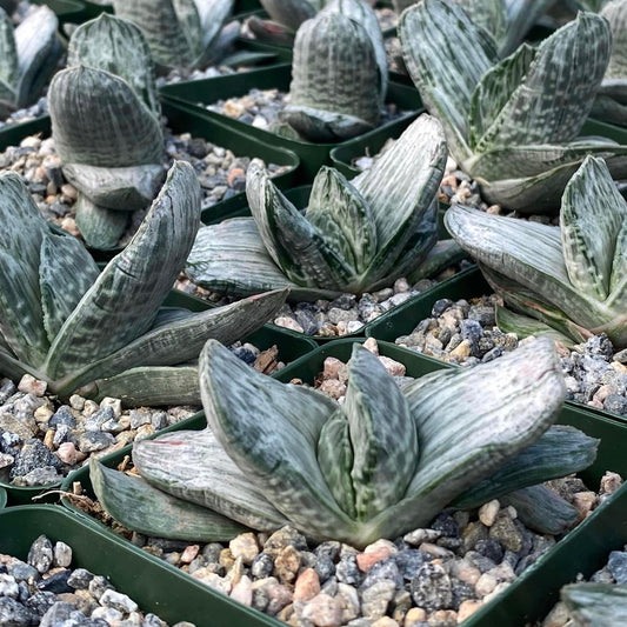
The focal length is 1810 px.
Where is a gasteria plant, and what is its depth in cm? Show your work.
Location: (348, 449)
Endpoints: (94, 485), (592, 439)
Apparent span = √((592 − 94)² + (485 − 439)²) = 500 px
True span ≈ 10.4 cm
Distance = focal length × true span / apparent span = 1810 × 10.4 / 500 = 37.6 cm
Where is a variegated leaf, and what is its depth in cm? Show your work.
Location: (132, 279)
Endpoints: (61, 375), (198, 182)
Apparent span = √((198 − 61)² + (375 − 182)²) = 237 px
True span ≈ 5.7 cm
Distance = focal length × true span / apparent span = 1810 × 5.7 / 237 = 43.5 cm
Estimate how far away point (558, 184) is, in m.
0.528
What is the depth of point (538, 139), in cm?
53.8
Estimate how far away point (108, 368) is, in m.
0.446
